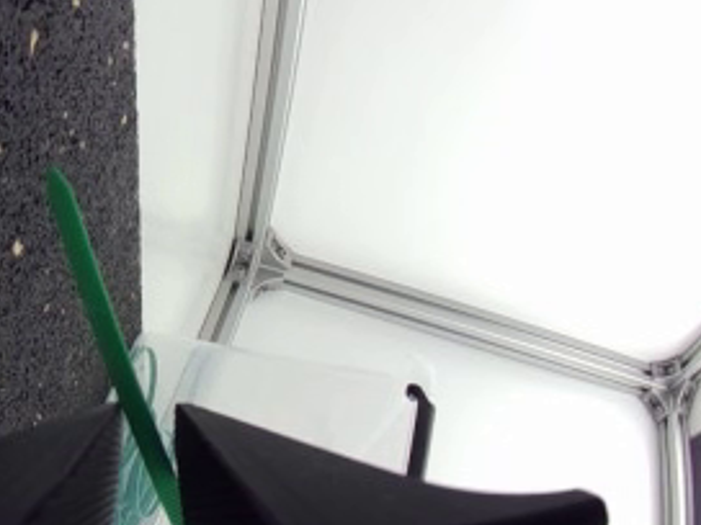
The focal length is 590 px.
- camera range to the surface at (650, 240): 0.739 m
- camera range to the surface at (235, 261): 0.787 m
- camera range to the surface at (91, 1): 0.160 m
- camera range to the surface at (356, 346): 0.825 m
